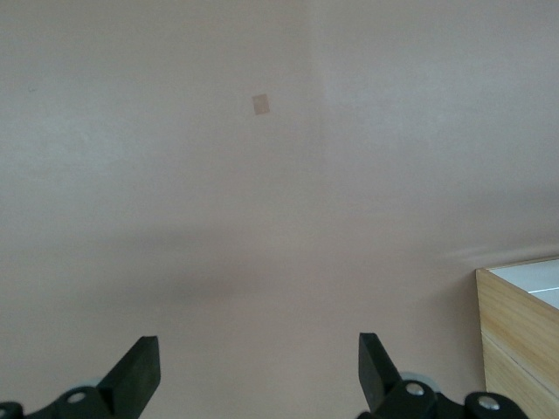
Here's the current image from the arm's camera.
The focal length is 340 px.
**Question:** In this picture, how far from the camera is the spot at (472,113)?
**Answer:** 53.2 cm

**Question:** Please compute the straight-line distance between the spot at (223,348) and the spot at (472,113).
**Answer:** 57.2 cm

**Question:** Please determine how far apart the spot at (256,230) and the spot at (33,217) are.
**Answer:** 37.8 cm

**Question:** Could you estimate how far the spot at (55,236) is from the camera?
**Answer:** 57.1 cm

